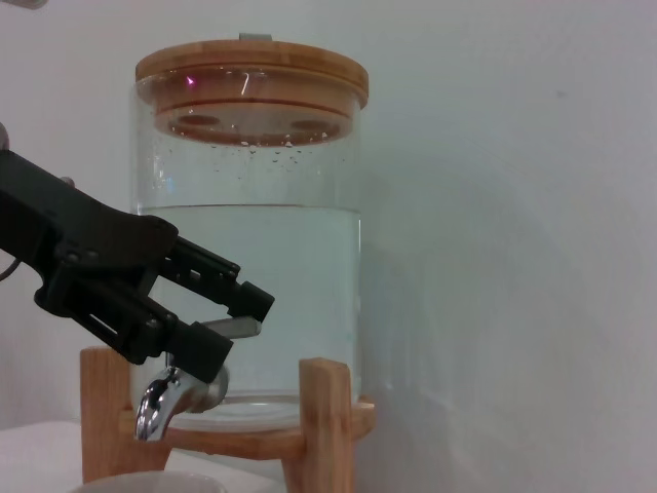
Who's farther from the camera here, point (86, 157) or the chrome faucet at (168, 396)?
point (86, 157)

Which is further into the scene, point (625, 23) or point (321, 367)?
point (625, 23)

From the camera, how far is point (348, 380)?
33.5 centimetres

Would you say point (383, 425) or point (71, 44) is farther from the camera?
point (71, 44)

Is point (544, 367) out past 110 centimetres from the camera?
no

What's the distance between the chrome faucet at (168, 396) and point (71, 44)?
61.3 centimetres

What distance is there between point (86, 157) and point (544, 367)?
58.5 centimetres

